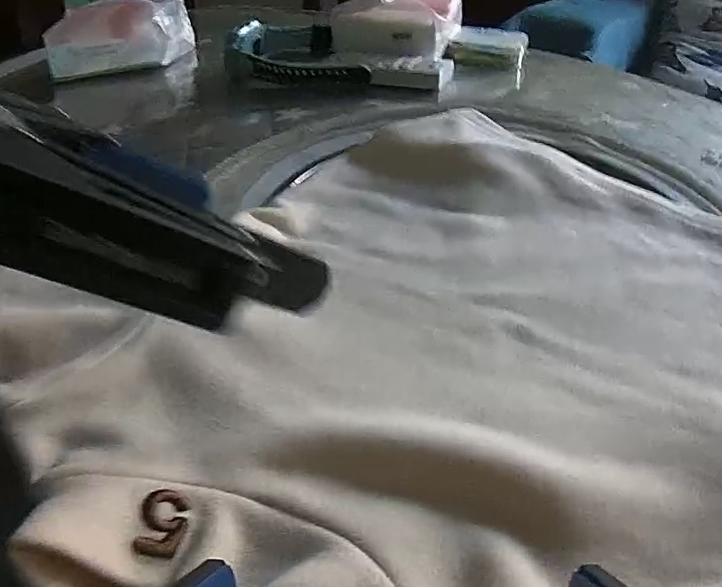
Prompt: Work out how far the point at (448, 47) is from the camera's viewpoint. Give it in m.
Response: The point at (448, 47) sits about 0.559 meters away.

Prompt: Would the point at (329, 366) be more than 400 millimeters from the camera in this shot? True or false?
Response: False.

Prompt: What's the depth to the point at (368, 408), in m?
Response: 0.214 meters, roughly.

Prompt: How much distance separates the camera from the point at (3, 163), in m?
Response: The camera is 0.113 meters from the point at (3, 163).

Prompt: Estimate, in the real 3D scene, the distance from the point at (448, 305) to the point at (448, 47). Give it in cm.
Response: I'd say 37.3 centimeters.

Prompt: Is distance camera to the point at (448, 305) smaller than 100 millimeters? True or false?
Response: False.

